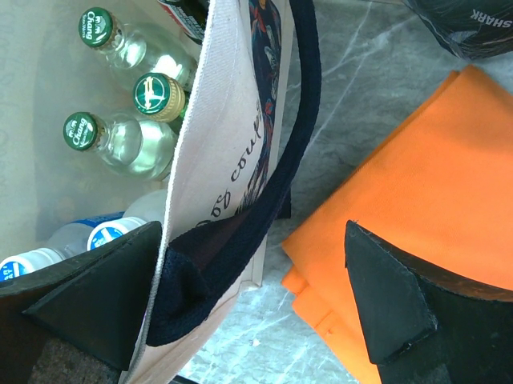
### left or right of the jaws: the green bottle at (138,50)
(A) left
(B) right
A

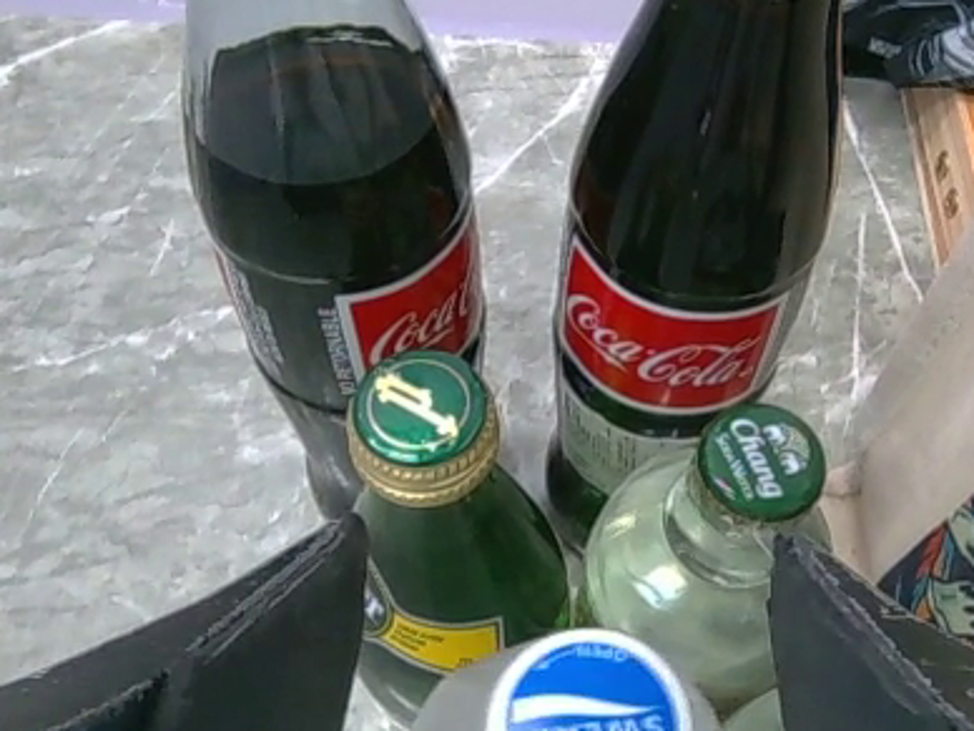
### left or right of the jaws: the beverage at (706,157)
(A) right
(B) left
A

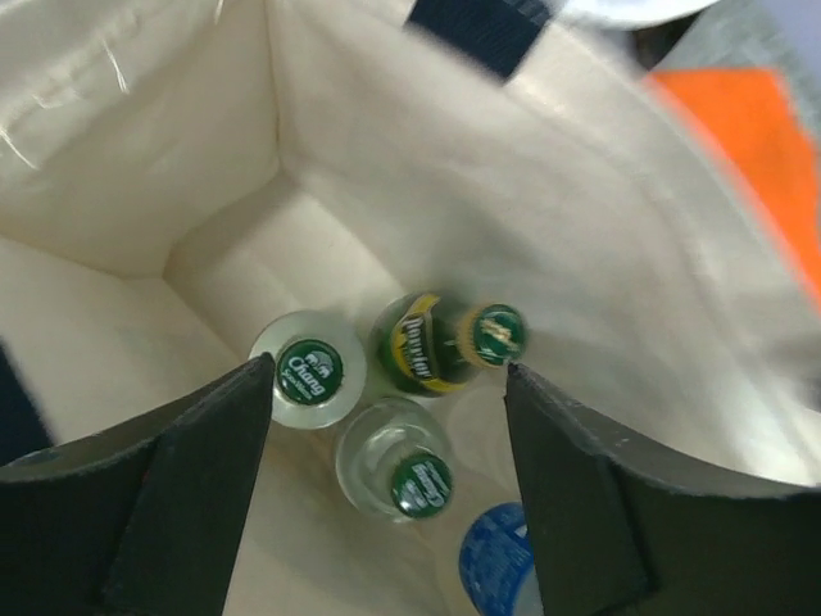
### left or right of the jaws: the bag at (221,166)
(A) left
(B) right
A

